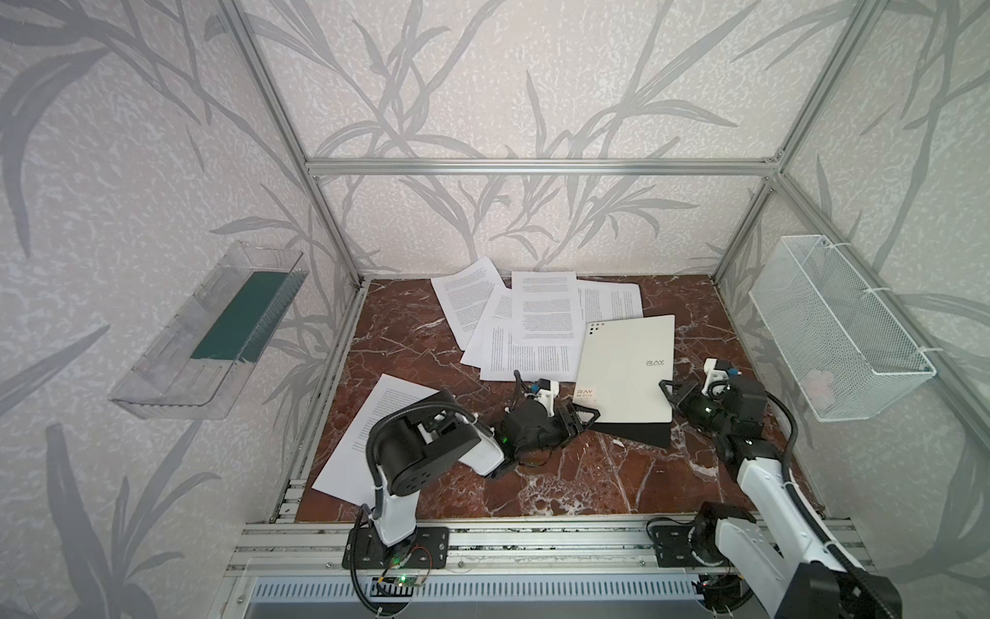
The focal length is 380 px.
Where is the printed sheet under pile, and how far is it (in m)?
(496, 306), 1.159 m
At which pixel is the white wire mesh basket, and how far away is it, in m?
(841, 358), 0.789 m
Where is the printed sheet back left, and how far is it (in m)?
(464, 289), 1.215 m
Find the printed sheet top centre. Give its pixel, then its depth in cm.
(544, 305), 116.3 cm
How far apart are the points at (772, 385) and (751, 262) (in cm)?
35.8
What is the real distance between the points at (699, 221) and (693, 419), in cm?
63.9
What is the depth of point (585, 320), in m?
1.13
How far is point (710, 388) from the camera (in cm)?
75.4
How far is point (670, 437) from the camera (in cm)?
90.7
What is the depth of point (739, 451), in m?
0.60
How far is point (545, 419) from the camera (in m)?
0.71
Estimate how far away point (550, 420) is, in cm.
80.8
